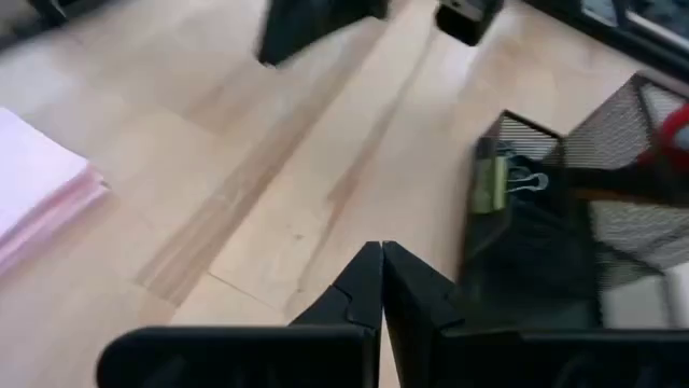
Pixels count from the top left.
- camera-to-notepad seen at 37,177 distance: 16.8cm
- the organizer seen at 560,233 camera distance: 21.7cm
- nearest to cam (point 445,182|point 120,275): point 120,275
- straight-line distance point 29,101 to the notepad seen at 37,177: 6.9cm
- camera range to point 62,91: 21.3cm
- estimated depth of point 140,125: 21.4cm
